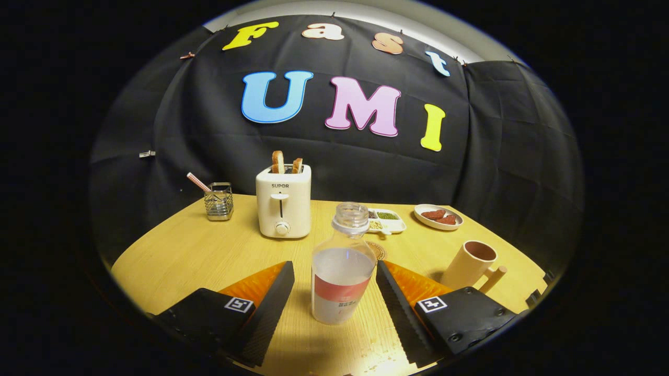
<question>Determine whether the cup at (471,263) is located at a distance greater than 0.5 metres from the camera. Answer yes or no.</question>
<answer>No.</answer>
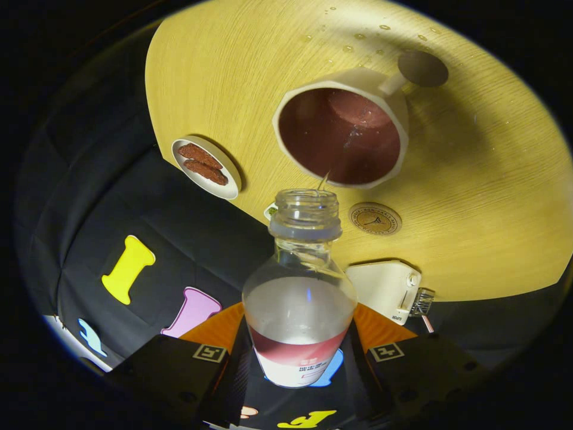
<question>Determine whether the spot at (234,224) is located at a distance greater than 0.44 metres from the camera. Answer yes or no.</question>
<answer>Yes.</answer>
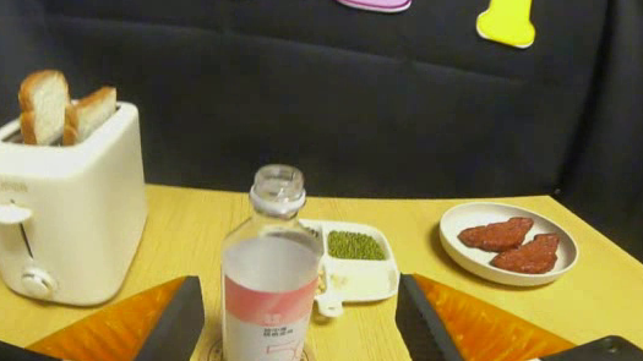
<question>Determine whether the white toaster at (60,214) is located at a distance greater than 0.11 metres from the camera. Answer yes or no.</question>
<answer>Yes.</answer>
